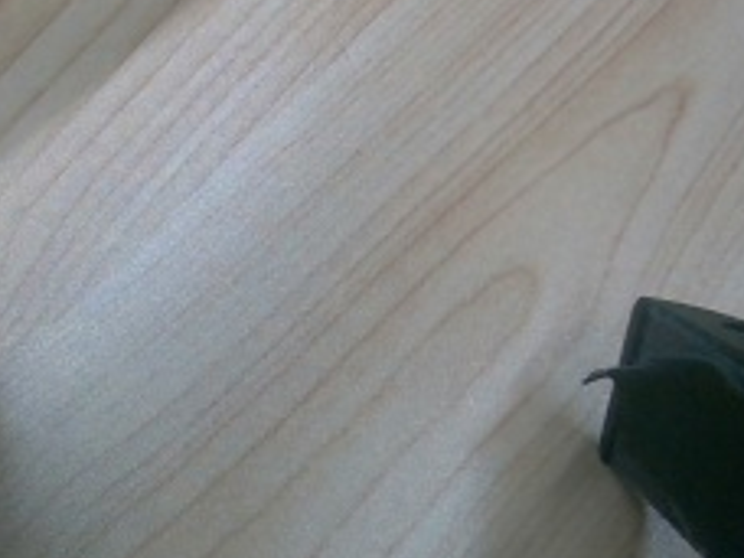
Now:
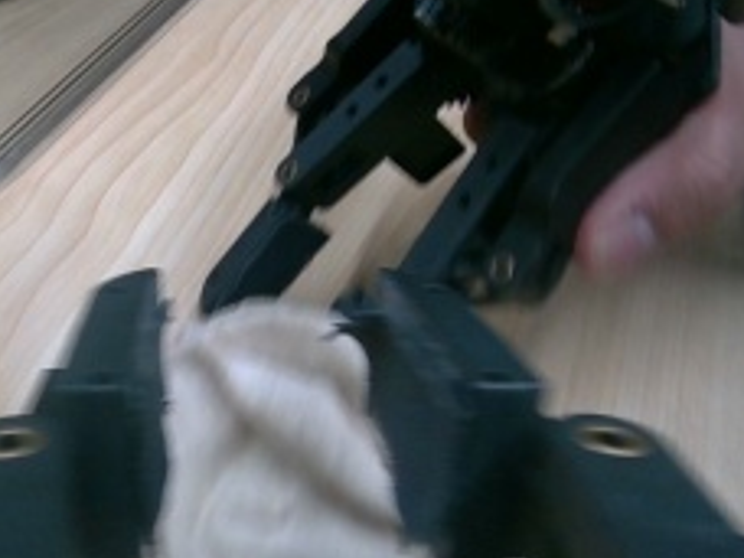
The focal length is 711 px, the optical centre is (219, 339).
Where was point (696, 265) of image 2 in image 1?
out of view
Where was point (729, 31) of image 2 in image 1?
out of view
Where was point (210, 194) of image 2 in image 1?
out of view
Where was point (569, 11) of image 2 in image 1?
out of view
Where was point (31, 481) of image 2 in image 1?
on the gripper
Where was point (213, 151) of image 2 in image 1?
out of view
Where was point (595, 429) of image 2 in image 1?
on the gripper
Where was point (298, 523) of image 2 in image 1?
out of view
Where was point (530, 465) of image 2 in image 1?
on the gripper
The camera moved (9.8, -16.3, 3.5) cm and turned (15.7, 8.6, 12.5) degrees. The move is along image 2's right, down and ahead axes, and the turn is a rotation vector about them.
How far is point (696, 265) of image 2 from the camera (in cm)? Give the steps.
Same point in image 1: out of view, so can't triangulate
Depth ≈ 24.6 cm
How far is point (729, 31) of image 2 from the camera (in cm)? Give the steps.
Same point in image 1: out of view, so can't triangulate
Depth ≈ 16.3 cm
